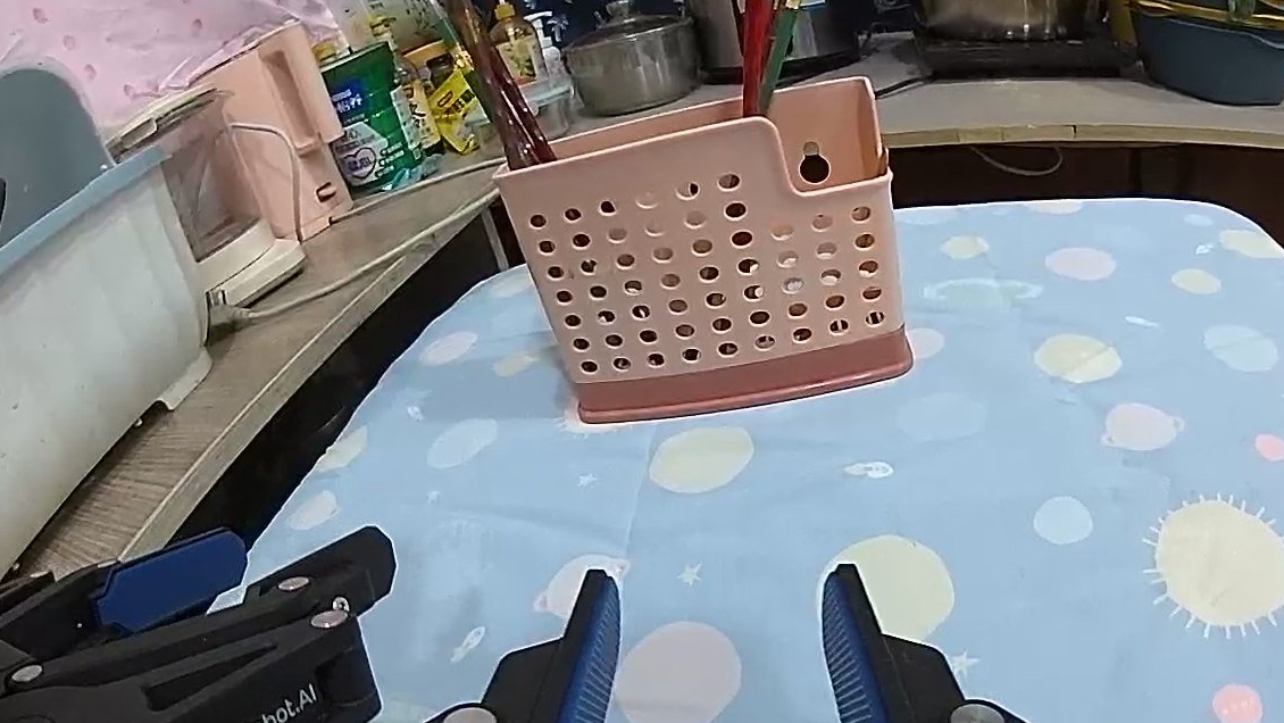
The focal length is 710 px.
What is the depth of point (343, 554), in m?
0.15
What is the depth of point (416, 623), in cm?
29.2
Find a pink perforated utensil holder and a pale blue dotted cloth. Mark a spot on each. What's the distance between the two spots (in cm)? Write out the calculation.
Pink perforated utensil holder: pixel (713, 256), depth ≈ 32.5 cm
Pale blue dotted cloth: pixel (1160, 507), depth ≈ 24.8 cm
Offset in the image plane ≈ 21.6 cm
Depth offset = 32.5 − 24.8 = 7.7 cm
Straight-line distance = √(offset in the image plane² + depth offset²) = √(21.6² + 7.7²) = 22.9 cm
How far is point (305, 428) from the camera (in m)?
0.49
